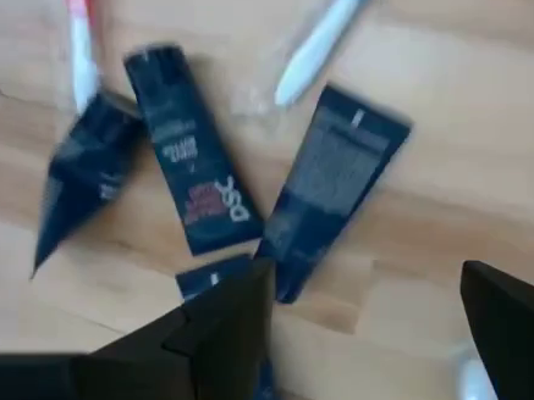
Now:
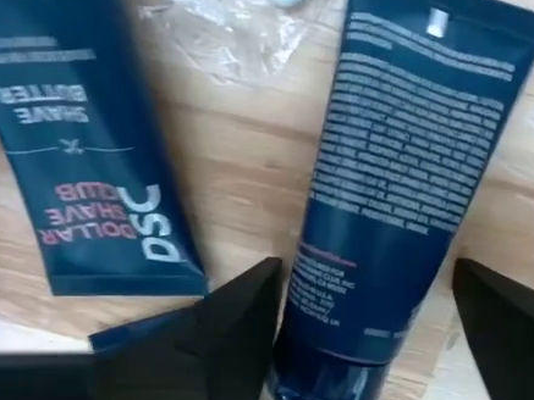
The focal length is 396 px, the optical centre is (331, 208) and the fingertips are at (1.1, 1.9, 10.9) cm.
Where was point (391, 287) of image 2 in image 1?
[317, 234]
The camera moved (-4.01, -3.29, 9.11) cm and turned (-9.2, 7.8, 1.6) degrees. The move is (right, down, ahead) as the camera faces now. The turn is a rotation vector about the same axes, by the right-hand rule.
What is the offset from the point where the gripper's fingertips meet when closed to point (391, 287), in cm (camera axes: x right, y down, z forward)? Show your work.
Match in image 1: (317, 234)
Lens distortion: small
Without the rotation = (317, 234) rotated by (9.2, -7.8, -1.6) degrees = (262, 171)
Shift in x = 262 - 391 = -129 px
Pixels from centre = 262 - 331 = -69 px
Depth = (focal length · move right - pixels from centre · move ahead) / shift = (396 · (-4.01) - (-69) · 9.11) / (-129) = (-1587.96 - (-628.59)) / (-129) = -959.37 / (-129) = 7.4 cm
Right of the camera = (x - centre x) · depth / focal length = (391 - 331) · 7.4 / 396 = 1.1 cm
Down from the camera = (y - centre y) · depth / focal length = (287 - 208) · 7.4 / 396 = 1.5 cm
From the fingertips = (right, down, depth) - fingertips = (1.1, 1.5, 7.4) - (1.1, 1.9, 10.9) = (0.0, -0.4, -3.5) cm
Between the fingers? maybe
